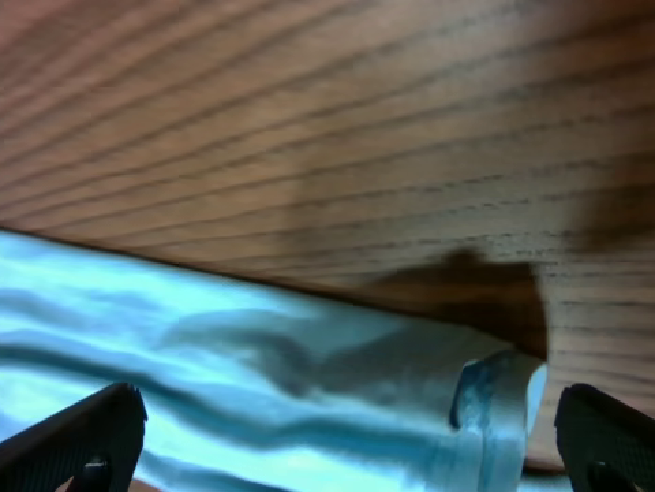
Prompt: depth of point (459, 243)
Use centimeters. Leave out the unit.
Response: 12.2

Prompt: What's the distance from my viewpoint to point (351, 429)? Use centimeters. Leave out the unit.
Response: 16.6

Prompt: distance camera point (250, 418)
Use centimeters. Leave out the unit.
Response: 18.6

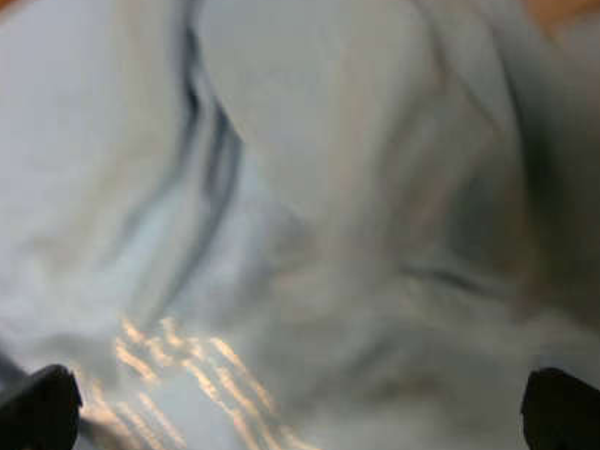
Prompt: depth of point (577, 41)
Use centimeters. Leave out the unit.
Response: 11.4

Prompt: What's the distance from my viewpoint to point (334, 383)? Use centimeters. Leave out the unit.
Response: 15.4

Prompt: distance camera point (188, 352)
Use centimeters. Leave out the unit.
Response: 17.1

